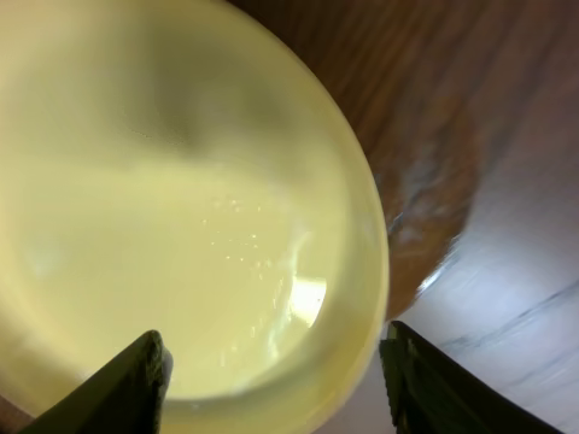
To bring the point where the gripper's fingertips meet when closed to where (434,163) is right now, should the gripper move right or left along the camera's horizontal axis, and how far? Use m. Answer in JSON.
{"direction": "right", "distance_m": 0.056}

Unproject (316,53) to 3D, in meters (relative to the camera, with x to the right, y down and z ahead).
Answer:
(0.009, -0.054, 0.129)

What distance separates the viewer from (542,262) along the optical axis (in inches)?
5.75

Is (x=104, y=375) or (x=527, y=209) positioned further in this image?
(x=527, y=209)

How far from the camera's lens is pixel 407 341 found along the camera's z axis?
8.2 cm

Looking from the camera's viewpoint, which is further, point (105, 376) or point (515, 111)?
point (515, 111)

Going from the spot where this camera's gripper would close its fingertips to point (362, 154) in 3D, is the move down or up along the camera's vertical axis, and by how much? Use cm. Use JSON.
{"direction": "up", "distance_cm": 5.6}

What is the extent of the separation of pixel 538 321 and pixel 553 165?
0.201 feet

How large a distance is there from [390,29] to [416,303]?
0.100 metres

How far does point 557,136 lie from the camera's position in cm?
13.0

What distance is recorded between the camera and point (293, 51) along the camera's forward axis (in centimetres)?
13.0

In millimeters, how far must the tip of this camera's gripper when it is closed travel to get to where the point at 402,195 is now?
79

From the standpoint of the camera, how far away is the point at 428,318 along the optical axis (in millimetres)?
160

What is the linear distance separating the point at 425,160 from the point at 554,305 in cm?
7.5

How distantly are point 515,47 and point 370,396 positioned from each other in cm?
14.7

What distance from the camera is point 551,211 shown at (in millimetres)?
139

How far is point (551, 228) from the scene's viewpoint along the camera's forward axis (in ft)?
0.462

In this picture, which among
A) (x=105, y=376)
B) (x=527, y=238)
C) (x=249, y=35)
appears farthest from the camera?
(x=527, y=238)

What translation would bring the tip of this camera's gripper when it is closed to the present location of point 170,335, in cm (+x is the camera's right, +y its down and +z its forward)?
(-4.0, 1.2, 5.6)

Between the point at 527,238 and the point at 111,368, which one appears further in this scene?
the point at 527,238

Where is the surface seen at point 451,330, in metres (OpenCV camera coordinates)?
(0.065, 0.046, 0.161)

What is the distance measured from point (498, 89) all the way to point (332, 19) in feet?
0.188

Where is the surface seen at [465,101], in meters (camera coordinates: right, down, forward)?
(0.057, -0.037, 0.130)

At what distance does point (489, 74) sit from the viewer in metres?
0.126

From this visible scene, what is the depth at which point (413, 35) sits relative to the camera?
4.90 inches

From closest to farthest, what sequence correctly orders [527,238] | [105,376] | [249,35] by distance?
[105,376], [249,35], [527,238]

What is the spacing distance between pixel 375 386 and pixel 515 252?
0.082 m
